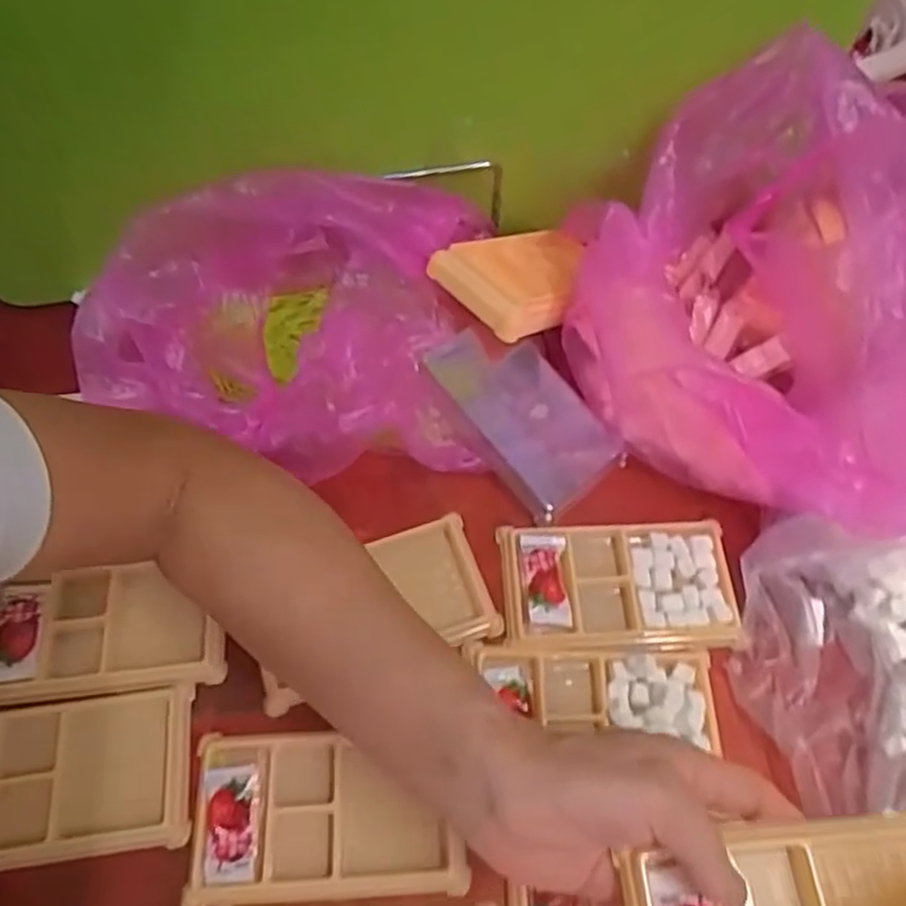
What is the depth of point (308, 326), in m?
0.415
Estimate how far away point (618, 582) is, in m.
0.431
